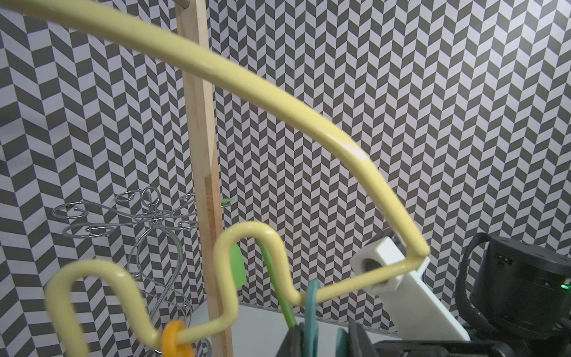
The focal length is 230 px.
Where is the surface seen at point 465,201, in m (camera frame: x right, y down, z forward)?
(0.428, 0.049, 0.489)

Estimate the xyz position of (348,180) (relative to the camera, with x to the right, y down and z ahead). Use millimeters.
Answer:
(165, 7, 565)

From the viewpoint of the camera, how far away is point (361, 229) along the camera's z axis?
0.57 meters

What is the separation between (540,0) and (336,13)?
1.243 feet

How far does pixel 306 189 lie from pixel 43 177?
1.519ft

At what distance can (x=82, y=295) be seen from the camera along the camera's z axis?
0.42m

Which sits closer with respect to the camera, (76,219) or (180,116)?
(76,219)

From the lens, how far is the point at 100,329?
447mm

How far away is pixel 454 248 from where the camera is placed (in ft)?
1.69

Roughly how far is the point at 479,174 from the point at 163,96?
71.8 centimetres

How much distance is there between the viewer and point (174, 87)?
0.57m

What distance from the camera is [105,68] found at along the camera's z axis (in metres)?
0.44

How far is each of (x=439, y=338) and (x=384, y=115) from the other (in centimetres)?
46.5

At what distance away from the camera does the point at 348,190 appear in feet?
1.87

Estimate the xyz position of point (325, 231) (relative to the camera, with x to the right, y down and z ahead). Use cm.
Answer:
(11.3, 13.8, 60.3)

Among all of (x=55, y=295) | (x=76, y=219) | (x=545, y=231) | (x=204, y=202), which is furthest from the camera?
(x=545, y=231)

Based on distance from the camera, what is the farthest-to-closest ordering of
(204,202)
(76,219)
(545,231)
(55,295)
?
(545,231), (76,219), (204,202), (55,295)

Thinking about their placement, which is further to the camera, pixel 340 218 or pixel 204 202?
pixel 340 218

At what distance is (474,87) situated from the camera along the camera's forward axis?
45.1 cm

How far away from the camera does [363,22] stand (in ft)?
1.67

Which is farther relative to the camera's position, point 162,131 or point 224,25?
point 224,25

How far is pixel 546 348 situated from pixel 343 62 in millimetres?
540
